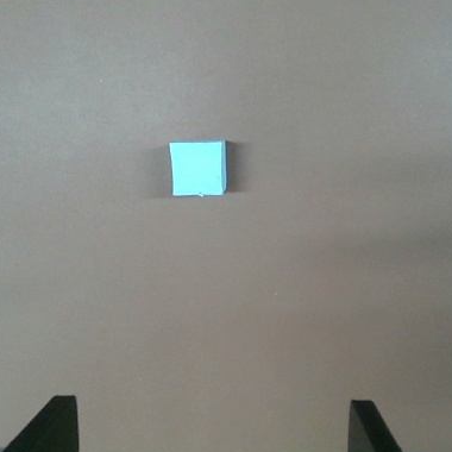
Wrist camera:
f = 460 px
Query: left/right + up/down from the gripper's centerline to the blue block
Result: left 4.1 cm, up 13.3 cm
Query: What distance is the blue block from the camera at?
Result: around 51.8 cm
